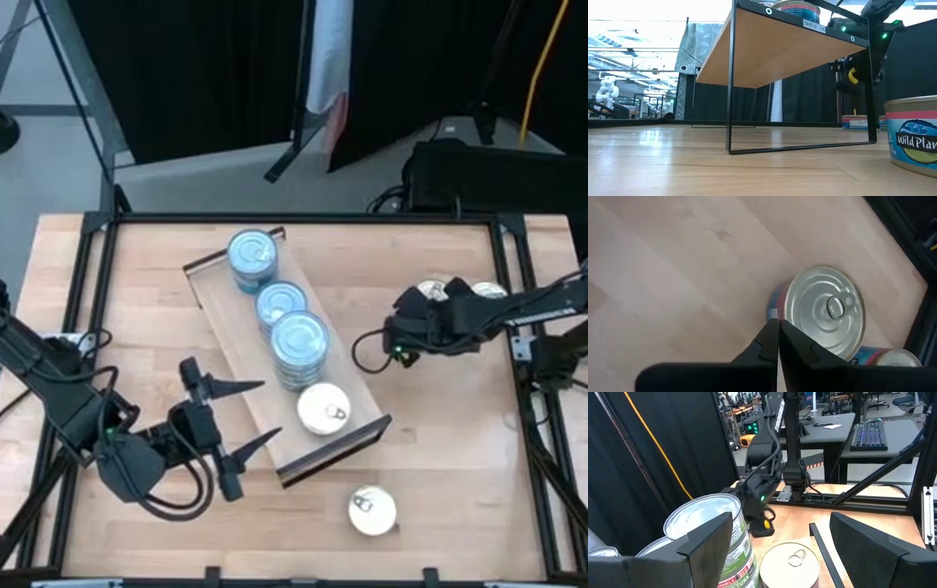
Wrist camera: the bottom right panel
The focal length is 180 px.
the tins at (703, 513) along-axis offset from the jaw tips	8 centimetres
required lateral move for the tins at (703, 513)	Left
